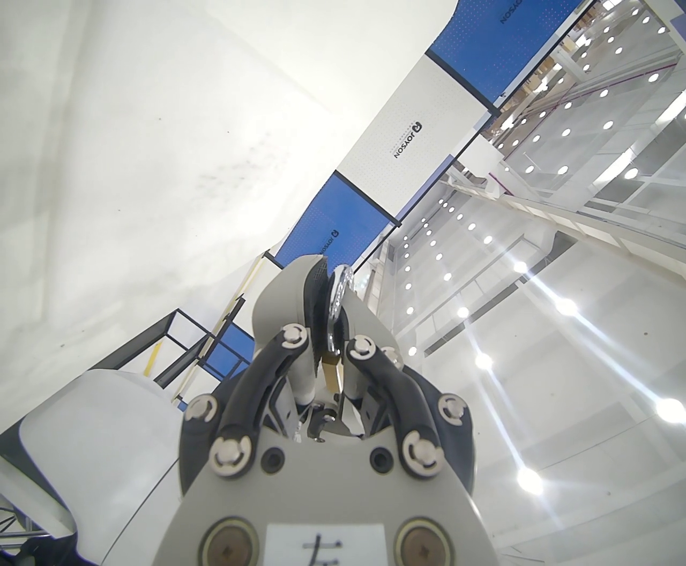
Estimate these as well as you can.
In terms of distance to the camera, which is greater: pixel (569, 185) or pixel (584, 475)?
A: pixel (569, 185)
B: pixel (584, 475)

A

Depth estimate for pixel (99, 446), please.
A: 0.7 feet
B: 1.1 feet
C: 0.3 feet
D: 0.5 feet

B

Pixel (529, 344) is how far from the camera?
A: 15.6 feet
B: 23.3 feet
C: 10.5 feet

B

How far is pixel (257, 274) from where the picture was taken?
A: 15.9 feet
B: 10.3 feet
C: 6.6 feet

A

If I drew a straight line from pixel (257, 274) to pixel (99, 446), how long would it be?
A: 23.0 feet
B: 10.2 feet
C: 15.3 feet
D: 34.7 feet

C

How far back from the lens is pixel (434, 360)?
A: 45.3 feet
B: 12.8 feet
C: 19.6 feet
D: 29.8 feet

D

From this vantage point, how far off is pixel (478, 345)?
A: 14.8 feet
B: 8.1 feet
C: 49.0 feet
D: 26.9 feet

D

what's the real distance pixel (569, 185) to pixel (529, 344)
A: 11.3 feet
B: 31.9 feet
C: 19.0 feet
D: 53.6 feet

C

